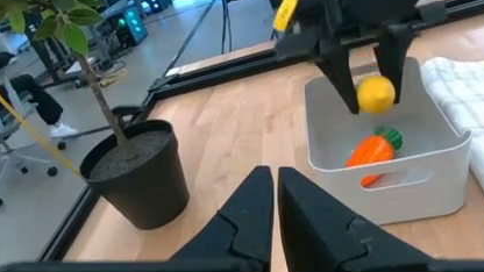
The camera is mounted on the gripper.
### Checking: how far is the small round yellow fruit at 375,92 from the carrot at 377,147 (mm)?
Around 59 millimetres.

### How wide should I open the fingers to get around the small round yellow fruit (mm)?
It's about 38 millimetres across.

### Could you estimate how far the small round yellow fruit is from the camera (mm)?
Roughly 393 millimetres from the viewpoint.

